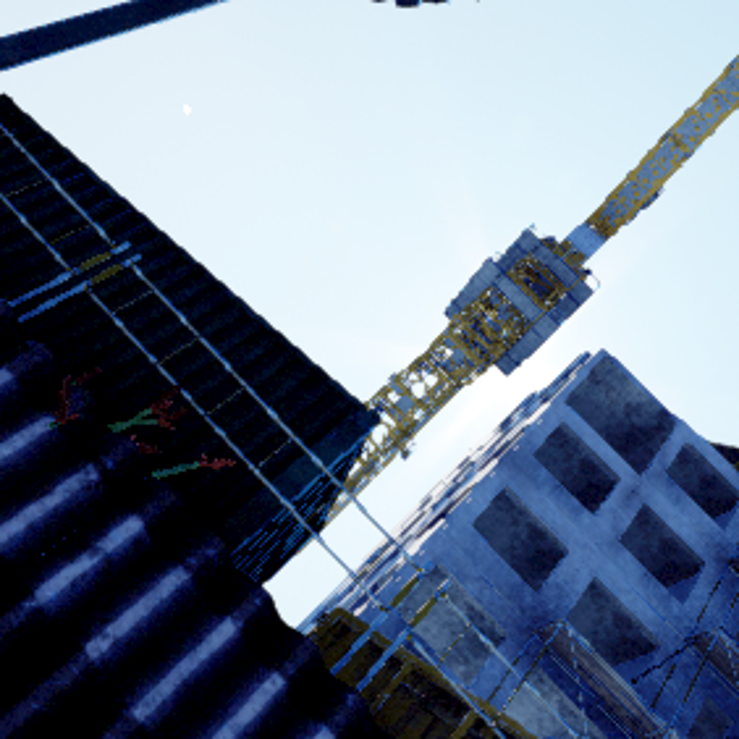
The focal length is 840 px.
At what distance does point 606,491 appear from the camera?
3154 centimetres

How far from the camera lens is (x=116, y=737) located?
5317mm

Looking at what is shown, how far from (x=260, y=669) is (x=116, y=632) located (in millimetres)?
1047

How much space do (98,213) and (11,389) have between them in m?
3.57

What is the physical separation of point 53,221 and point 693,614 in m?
25.8

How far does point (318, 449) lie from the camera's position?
322 inches

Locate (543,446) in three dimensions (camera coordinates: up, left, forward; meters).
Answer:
(-2.93, -6.61, 32.37)

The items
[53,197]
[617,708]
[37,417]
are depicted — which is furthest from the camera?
[617,708]

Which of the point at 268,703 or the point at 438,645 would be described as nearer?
the point at 268,703

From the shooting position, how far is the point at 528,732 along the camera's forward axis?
26.5 ft

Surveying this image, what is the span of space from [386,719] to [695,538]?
81.2ft

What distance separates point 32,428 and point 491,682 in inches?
817

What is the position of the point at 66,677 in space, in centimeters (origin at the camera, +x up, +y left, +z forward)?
(-197, 195, 537)

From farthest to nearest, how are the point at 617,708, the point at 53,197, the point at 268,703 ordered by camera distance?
1. the point at 617,708
2. the point at 53,197
3. the point at 268,703

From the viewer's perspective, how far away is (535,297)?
49.5 metres

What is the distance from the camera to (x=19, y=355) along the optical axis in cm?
639

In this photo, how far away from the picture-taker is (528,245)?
5147 cm

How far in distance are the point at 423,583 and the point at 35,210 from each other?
21.0m

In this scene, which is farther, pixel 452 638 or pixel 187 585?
pixel 452 638

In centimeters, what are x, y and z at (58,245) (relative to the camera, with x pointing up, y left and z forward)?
(133, 332, 882)

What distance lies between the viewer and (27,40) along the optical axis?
9.02 meters

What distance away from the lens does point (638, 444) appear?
114 ft

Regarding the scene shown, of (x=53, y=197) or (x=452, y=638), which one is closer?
(x=53, y=197)
